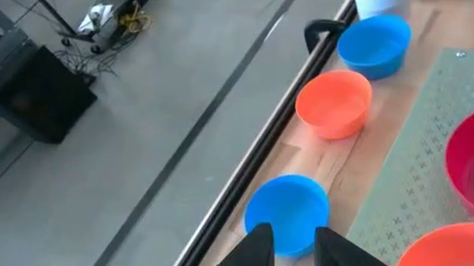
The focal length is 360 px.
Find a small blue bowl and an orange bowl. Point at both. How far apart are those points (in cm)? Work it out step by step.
Small blue bowl: at (375, 41), depth ~ 64.2 cm
Orange bowl: at (333, 103), depth ~ 60.6 cm
Difference in the image plane ~ 14.6 cm
Depth difference = 64.2 - 60.6 = 3.6 cm
Distance = sqrt(difference in the image plane**2 + depth difference**2) = sqrt(14.6**2 + 3.6**2) = 15.0 cm
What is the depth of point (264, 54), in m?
2.20
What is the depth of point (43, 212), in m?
2.19
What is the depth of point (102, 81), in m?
2.76
